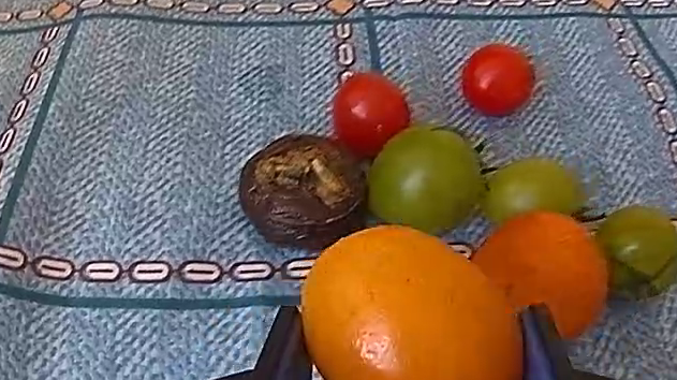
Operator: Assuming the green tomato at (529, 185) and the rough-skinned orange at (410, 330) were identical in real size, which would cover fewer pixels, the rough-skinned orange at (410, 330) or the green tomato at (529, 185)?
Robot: the green tomato
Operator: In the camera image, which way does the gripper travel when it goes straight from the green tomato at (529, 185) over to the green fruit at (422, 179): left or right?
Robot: left
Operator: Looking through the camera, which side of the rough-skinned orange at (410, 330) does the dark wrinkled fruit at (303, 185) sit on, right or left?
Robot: left
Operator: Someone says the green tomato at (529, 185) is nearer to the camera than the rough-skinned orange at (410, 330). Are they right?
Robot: no
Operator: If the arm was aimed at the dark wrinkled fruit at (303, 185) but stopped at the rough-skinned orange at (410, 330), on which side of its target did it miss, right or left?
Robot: right
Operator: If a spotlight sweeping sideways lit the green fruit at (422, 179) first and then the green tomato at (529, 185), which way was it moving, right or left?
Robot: right
